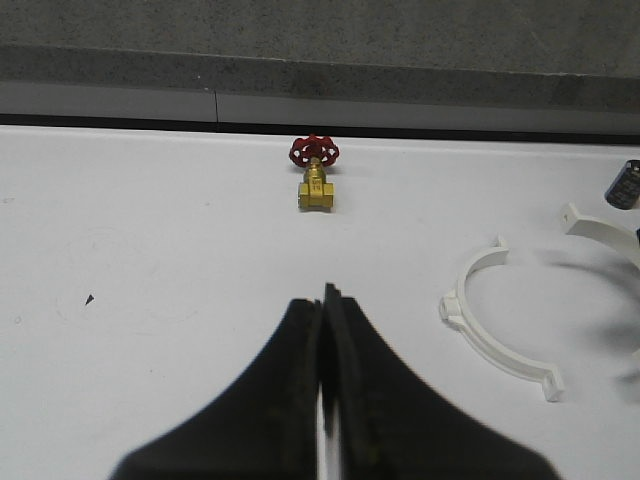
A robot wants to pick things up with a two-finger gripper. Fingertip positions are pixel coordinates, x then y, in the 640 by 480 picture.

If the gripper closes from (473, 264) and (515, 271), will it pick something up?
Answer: No

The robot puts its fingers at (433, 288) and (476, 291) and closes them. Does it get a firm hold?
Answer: Yes

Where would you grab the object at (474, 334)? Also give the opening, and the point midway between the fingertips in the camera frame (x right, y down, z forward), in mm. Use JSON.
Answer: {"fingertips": [[428, 309], [475, 309]], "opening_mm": 40, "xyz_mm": [110, 77, 412]}

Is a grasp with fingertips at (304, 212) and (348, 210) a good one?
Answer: No

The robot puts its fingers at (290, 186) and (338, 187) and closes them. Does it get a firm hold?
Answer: Yes

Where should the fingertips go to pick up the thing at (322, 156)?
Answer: [[291, 174], [338, 179]]

